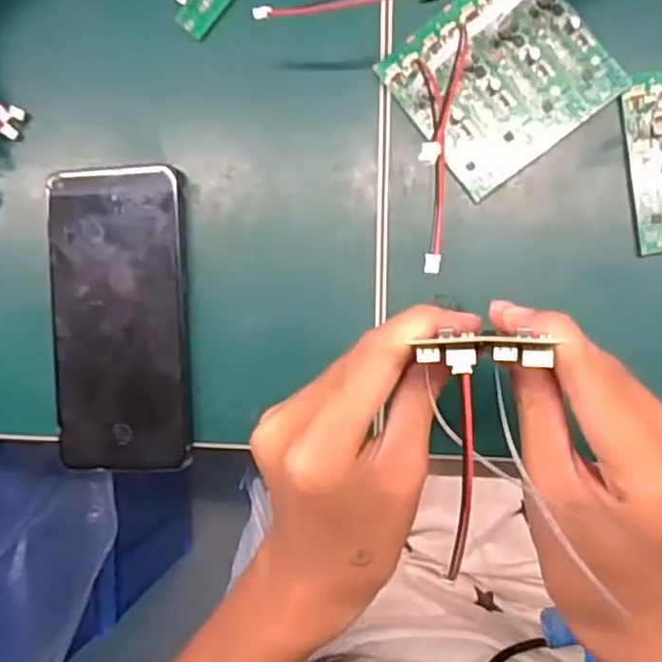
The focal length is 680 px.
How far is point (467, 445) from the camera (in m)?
0.207
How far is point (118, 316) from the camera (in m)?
0.346
